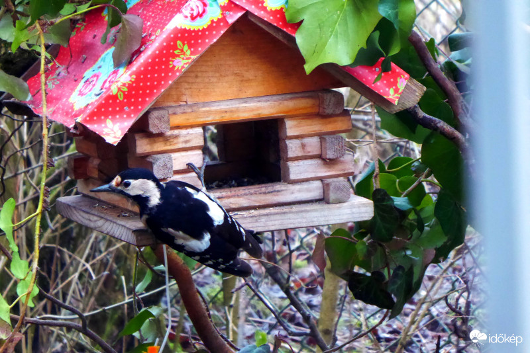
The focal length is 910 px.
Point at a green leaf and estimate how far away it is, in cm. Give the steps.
Position in the image: (450, 222)
Endpoints: (448, 192), (448, 254)
Apparent span = 254 - 192 = 62 px
True span ≈ 8.0 cm
Distance = focal length * true span / apparent span = 910 * 8.0 / 62 = 117.4 cm
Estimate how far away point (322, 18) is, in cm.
106.7
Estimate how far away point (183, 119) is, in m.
1.139
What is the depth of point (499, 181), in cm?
61.7
